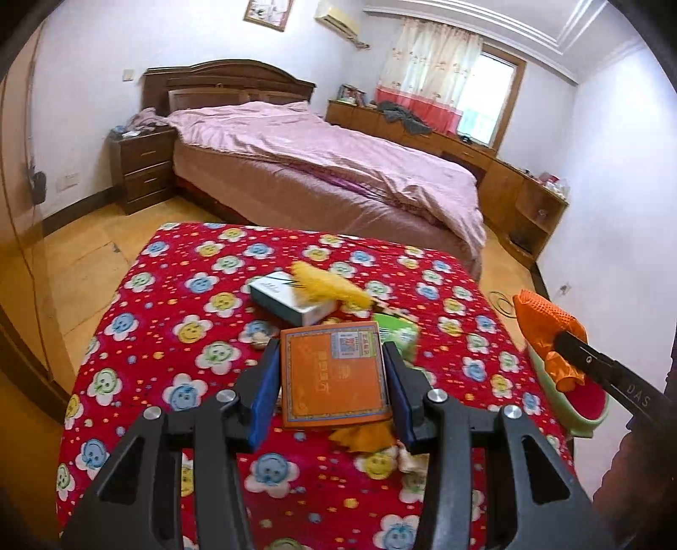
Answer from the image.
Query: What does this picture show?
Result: A bedroom seen from a gripper's camera, with black gripper jaws around a flat box above a red flowered cloth and a bed behind it.
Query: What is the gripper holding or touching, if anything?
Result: A flat orange box
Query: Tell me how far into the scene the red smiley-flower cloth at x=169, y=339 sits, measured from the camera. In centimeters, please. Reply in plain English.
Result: The estimated depth of the red smiley-flower cloth at x=169, y=339 from the camera is 22 cm.
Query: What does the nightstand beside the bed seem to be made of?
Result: Dark brown wood
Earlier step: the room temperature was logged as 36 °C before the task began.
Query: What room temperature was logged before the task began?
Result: 36 °C
